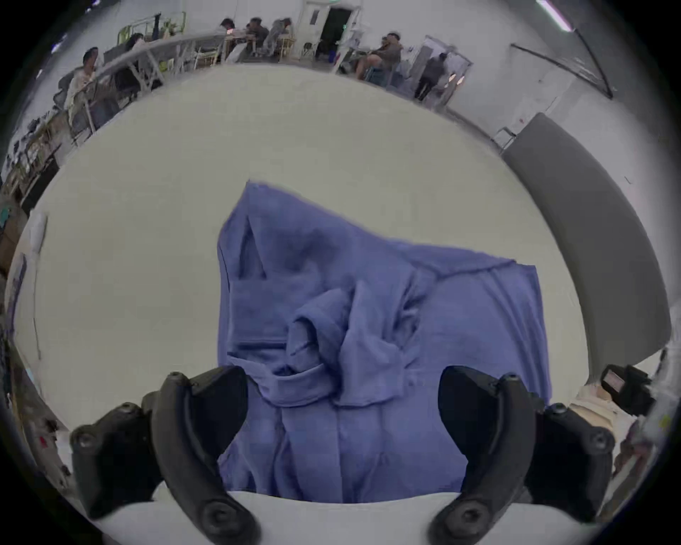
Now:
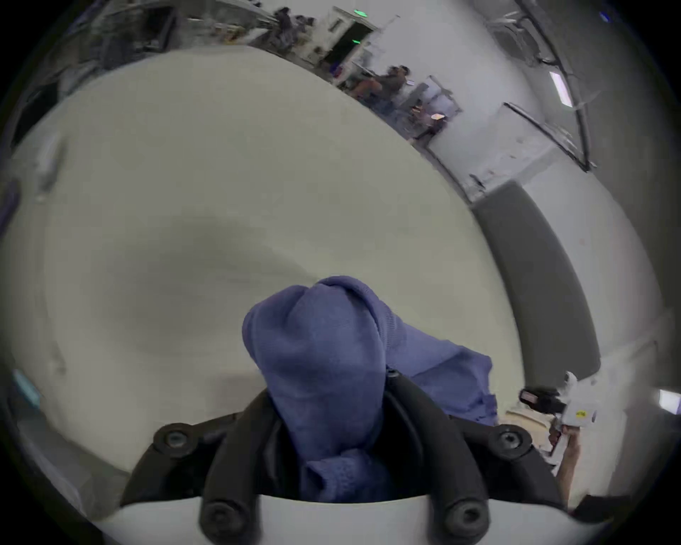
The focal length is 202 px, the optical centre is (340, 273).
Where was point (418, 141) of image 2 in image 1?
[437, 105]
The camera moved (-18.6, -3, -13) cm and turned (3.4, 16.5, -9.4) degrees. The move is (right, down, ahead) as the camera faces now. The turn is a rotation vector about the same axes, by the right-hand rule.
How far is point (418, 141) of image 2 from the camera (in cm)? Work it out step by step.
Same point in image 1: (437, 105)
Lens distortion: too large to triangulate
Estimated depth ≈ 593.6 cm
